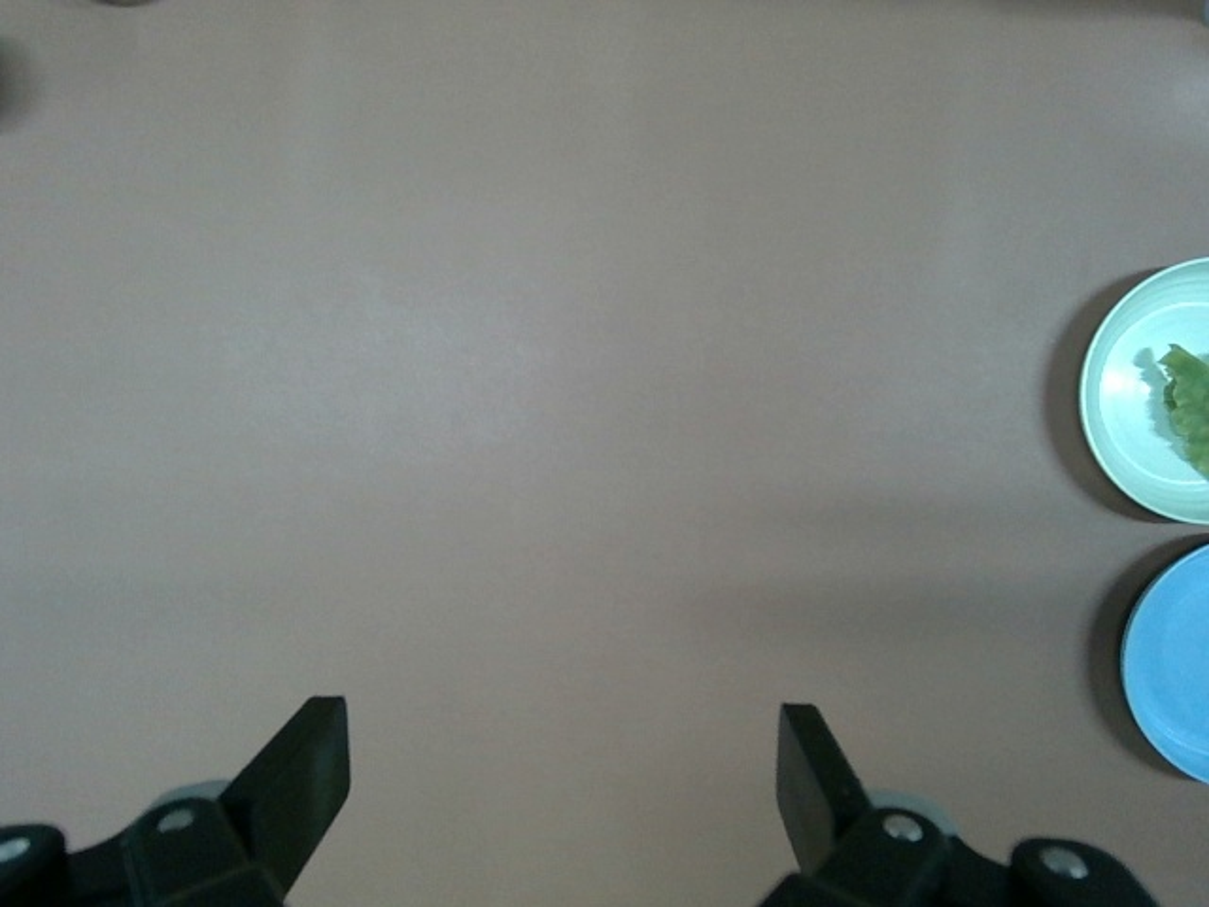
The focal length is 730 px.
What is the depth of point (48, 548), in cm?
58.8
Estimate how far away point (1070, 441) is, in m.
0.56
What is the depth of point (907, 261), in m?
0.56
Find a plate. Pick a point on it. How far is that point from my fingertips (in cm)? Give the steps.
Where the fingertips would meet: pixel (564, 738), depth ~ 16.4 cm
Plate: pixel (1160, 312), depth ~ 54.5 cm
Ahead = object depth - fingertip depth = 54.5 - 16.4 = 38.1 cm
Right of the fingertips ~ 42.4 cm
Down from the fingertips ~ -17.4 cm
Distance = sqrt(ahead**2 + right**2 + down**2) = sqrt(38.1**2 + 42.4**2 + (-17.4)**2) = 59.6 cm
